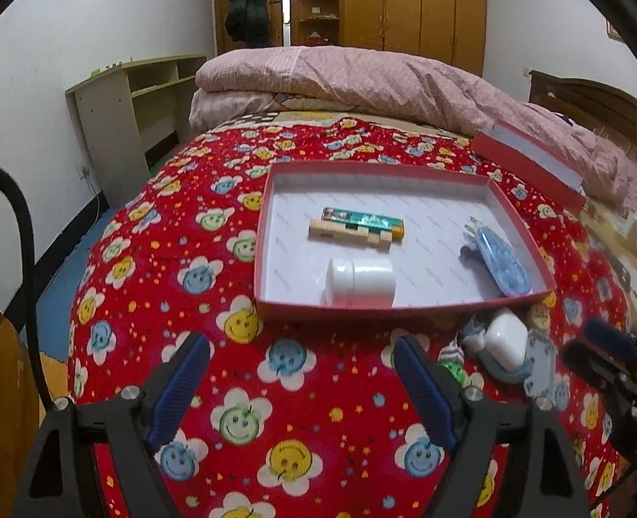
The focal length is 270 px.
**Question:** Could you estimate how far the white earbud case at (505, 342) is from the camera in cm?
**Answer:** 16.2

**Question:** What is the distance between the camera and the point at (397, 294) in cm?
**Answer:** 21.4

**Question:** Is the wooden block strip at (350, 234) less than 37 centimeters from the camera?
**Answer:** yes

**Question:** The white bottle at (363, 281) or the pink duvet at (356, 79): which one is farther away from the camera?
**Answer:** pink duvet

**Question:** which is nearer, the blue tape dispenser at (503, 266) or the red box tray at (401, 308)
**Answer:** red box tray

